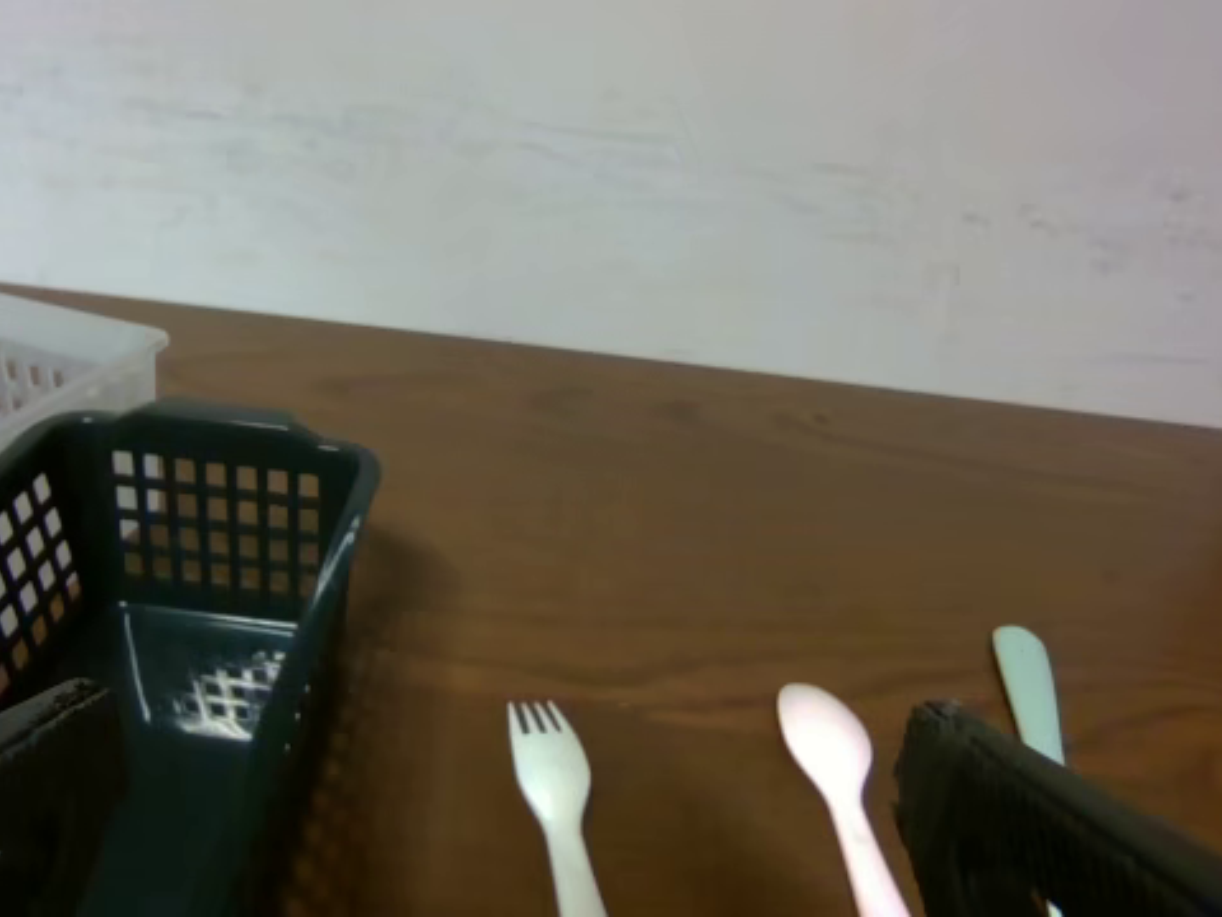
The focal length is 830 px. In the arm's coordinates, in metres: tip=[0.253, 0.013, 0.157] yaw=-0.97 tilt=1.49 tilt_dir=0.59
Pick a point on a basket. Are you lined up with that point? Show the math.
Basket: pixel (131, 561)
Where the gripper would land if it went straight down: below the picture
Error right in the picture: about -0.145 m
Error up in the picture: about 0.200 m
Picture right, in the arm's axes = (cos(yaw), sin(yaw)) = (cos(-0.97), sin(-0.97)) = (0.565, -0.825)
Picture up, in the arm's axes = (-sin(yaw), cos(yaw)) = (0.825, 0.565)
Move = error right * picture right + error up * picture up = -0.145 * (0.565, -0.825) + 0.200 * (0.825, 0.565) = (0.083, 0.233) m
New position = tip + move = (0.253, 0.013) + (0.083, 0.233) = (0.336, 0.246) m
Distance to move = sqrt(0.083^2 + 0.233^2) = 0.247 m
Lined up (within 0.02 m)? 0.247 >= 0.02, so no
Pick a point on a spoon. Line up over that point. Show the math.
Spoon: pixel (826, 737)
Where the gripper would land if it went straight down: below the picture
Error right in the picture: about 0.126 m
Error up in the picture: about 0.152 m
Picture right, in the arm's axes = (cos(yaw), sin(yaw)) = (cos(-0.97), sin(-0.97)) = (0.565, -0.825)
Picture up, in the arm's axes = (-sin(yaw), cos(yaw)) = (0.825, 0.565)
Move = error right * picture right + error up * picture up = 0.126 * (0.565, -0.825) + 0.152 * (0.825, 0.565) = (0.197, -0.018) m
New position = tip + move = (0.253, 0.013) + (0.197, -0.018) = (0.450, -0.005) m
Distance to move = sqrt(0.197^2 + (-0.018)^2) = 0.198 m
Lined up already (within 0.02 m)? 0.198 >= 0.02, so no
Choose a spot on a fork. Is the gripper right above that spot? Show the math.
Fork: pixel (548, 755)
Where the gripper would land if it went straight down: below the picture
Error right in the picture: about 0.021 m
Error up in the picture: about 0.136 m
Picture right, in the arm's axes = (cos(yaw), sin(yaw)) = (cos(-0.97), sin(-0.97)) = (0.565, -0.825)
Picture up, in the arm's axes = (-sin(yaw), cos(yaw)) = (0.825, 0.565)
Move = error right * picture right + error up * picture up = 0.021 * (0.565, -0.825) + 0.136 * (0.825, 0.565) = (0.124, 0.060) m
New position = tip + move = (0.253, 0.013) + (0.124, 0.060) = (0.377, 0.073) m
Distance to move = sqrt(0.124^2 + 0.060^2) = 0.138 m
Lined up (within 0.02 m)? 0.138 >= 0.02, so no
